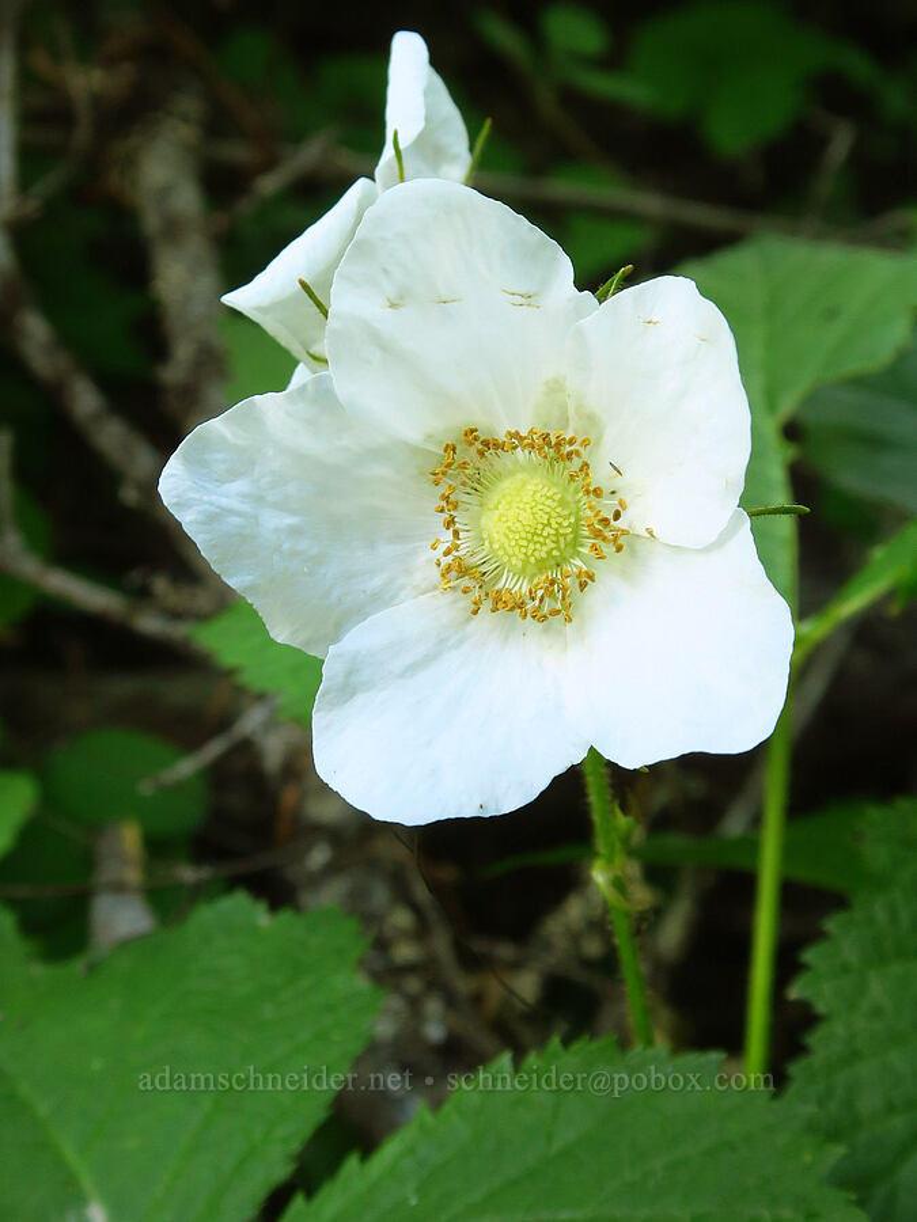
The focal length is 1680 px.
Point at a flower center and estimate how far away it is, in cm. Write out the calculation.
Pixel: (523, 522)
Edges: (470, 428), (572, 617)
Size in the image = √((572 − 470)² + (617 − 428)²) = 215 px
Actual size ≈ 1.7 cm
Depth = focal length × actual size / size in the image = 1680 × 1.7 / 215 = 13.3 cm
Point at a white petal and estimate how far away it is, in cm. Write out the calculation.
Pixel: (306, 512)
Edges: (192, 433), (420, 591)
Size in the image = √((420 − 192)² + (591 − 433)²) = 277 px
Actual size ≈ 2.1 cm
Depth = focal length × actual size / size in the image = 1680 × 2.1 / 277 = 12.7 cm
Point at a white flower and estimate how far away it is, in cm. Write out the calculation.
Pixel: (508, 507)
Edges: (356, 235), (622, 762)
Size in the image = √((622 − 356)² + (762 − 235)²) = 590 px
Actual size ≈ 4.4 cm
Depth = focal length × actual size / size in the image = 1680 × 4.4 / 590 = 12.5 cm
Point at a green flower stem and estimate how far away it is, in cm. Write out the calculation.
Pixel: (769, 894)
Edges: (753, 1073), (791, 684)
Size in the image = √((791 − 753)² + (1073 − 684)²) = 391 px
Actual size ≈ 3.6 cm
Depth = focal length × actual size / size in the image = 1680 × 3.6 / 391 = 15.5 cm
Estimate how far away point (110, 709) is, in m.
0.221
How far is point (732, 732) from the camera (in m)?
0.117
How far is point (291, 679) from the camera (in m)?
0.148
